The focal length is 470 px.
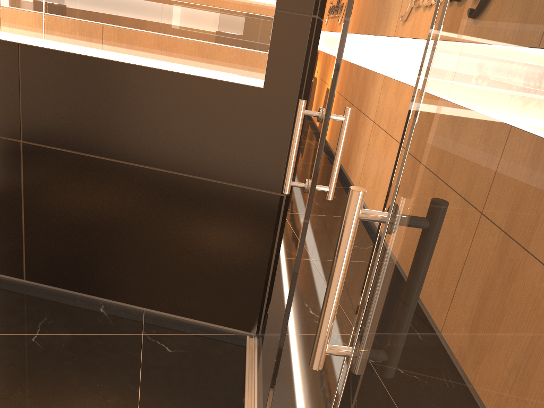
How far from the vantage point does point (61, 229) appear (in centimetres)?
274

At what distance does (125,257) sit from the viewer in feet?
8.96

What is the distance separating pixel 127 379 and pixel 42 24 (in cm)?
182

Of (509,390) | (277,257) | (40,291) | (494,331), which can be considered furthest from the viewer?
(40,291)

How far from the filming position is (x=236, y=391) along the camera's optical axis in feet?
7.82

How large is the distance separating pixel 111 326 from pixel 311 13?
2.00 m

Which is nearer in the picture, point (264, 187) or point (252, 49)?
point (252, 49)

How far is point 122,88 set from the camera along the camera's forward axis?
2.41 meters

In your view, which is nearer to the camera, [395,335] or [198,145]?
[395,335]

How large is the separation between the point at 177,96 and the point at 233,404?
5.09ft

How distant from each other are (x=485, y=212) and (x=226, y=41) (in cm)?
206

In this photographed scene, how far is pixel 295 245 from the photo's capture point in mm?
1663

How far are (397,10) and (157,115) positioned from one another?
3.62 metres

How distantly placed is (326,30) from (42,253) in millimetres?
2146

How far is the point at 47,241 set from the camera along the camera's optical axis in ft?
9.11

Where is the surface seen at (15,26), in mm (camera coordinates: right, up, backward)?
(-1305, 903, -2393)

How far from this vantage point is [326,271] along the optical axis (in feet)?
12.3

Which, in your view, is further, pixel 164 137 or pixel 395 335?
pixel 164 137

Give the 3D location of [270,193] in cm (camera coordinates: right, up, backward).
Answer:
(-1, 6, -247)

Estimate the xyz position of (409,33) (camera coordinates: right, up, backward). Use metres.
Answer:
(1.32, 1.64, -4.51)

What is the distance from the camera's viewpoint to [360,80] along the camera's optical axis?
625 cm

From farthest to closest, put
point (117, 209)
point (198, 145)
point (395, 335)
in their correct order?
point (117, 209), point (198, 145), point (395, 335)

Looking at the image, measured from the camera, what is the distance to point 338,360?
2740 millimetres
